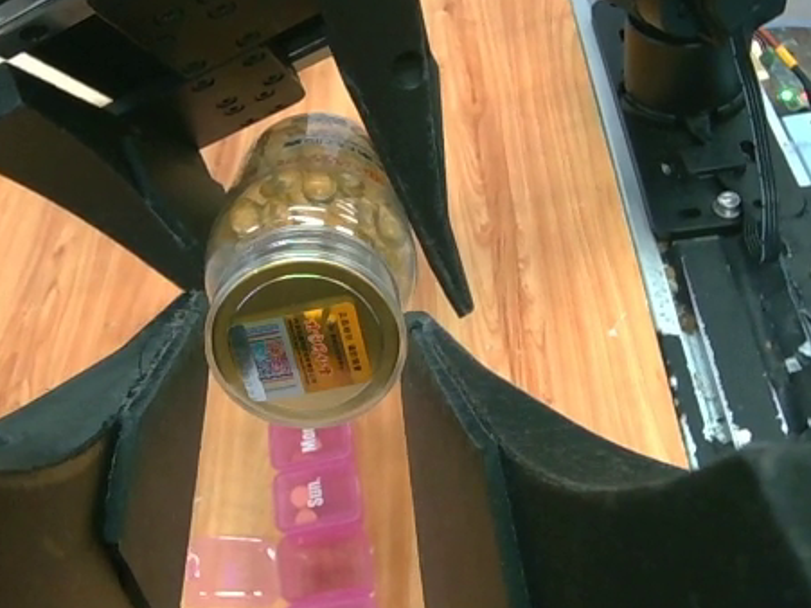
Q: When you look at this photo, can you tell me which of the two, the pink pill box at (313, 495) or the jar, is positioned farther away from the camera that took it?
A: pink pill box
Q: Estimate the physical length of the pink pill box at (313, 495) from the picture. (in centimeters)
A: 4
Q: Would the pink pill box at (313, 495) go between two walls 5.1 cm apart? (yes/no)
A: yes
